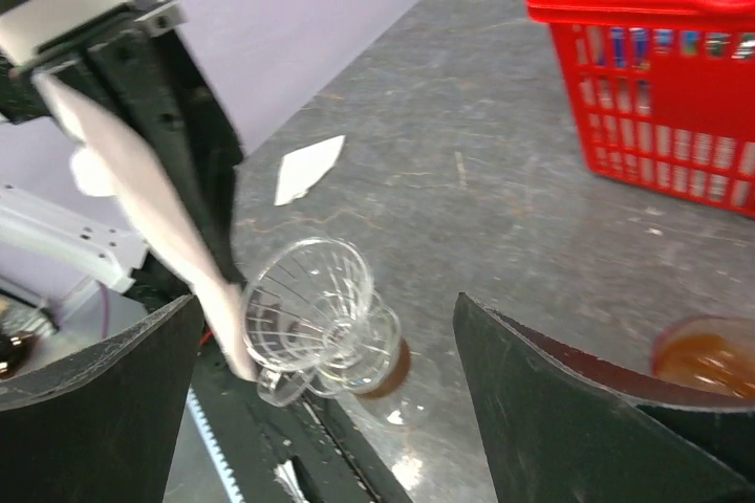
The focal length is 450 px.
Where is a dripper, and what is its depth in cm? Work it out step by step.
Pixel: (325, 309)
Edge pixels: (307, 238), (332, 396)
Size in pixels = sqrt((332 - 307)^2 + (396 - 238)^2) = 160 px
True size ≈ 12.3 cm
Depth = focal length * true size / size in pixels = 450 * 12.3 / 160 = 34.6 cm
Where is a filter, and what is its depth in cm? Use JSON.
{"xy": [152, 204], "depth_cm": 19.1}
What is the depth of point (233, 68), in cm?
80.4
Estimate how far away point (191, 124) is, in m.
0.24
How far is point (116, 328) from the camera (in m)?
0.74
